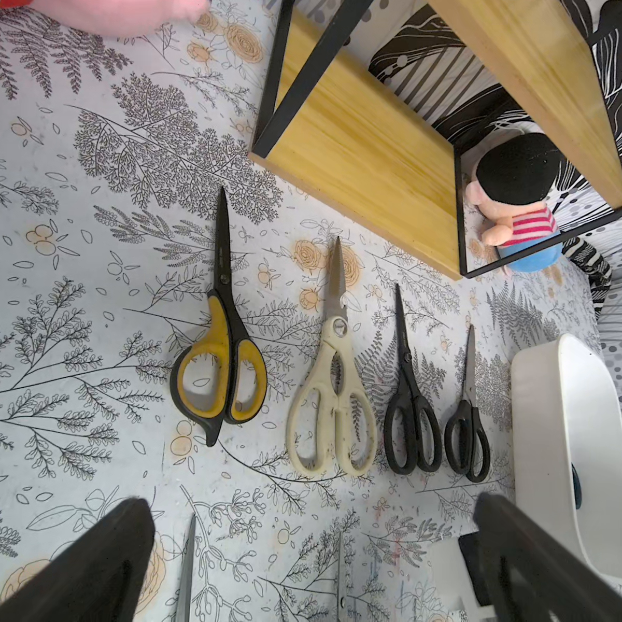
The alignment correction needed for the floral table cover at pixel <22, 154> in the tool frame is 17 cm to the left and 7 cm up.
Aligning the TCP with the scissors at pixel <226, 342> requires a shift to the left.
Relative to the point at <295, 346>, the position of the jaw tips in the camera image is lower.
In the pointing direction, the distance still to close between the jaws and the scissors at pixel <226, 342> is 14 cm.
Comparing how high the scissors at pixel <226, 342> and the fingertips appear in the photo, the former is higher.
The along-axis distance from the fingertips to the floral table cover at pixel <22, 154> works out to 16 cm.
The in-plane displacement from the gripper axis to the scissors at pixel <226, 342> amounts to 5 cm to the left and 4 cm down.
